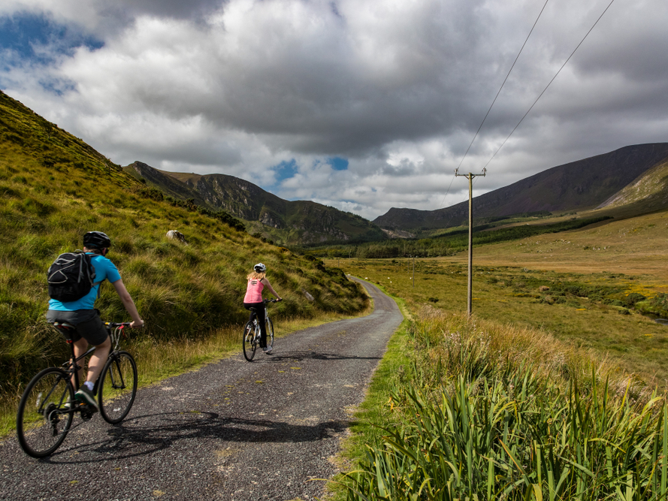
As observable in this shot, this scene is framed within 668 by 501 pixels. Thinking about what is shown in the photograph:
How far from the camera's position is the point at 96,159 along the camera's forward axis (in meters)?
42.6

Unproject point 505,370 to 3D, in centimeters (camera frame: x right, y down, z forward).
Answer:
(273, 192, 512)

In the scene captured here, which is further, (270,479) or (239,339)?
(239,339)

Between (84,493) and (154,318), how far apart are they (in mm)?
7289

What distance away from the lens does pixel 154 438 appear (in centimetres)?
440

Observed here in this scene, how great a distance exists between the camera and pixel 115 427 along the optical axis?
4.62 metres

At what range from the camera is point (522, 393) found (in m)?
3.55

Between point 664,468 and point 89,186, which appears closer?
point 664,468

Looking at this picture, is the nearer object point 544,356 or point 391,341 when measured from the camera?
point 544,356

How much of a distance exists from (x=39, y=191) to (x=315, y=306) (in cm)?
1666

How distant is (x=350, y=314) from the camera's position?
102ft

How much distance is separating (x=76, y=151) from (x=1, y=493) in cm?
4657

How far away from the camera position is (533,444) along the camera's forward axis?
8.77 feet

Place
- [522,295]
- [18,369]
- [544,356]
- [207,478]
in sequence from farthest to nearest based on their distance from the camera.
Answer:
[522,295]
[544,356]
[18,369]
[207,478]

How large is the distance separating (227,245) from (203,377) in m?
17.2

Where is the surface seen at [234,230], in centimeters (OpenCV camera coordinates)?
(-951, -183, 3224)

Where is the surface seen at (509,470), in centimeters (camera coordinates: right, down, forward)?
(133, 167, 243)

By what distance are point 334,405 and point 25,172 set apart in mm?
23932

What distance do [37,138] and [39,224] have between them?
93.0ft

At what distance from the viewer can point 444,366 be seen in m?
5.59

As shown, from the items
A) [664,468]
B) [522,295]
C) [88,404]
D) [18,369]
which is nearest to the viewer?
[664,468]

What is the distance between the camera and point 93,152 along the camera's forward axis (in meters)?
48.2

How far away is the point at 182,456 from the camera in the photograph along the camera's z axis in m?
4.00
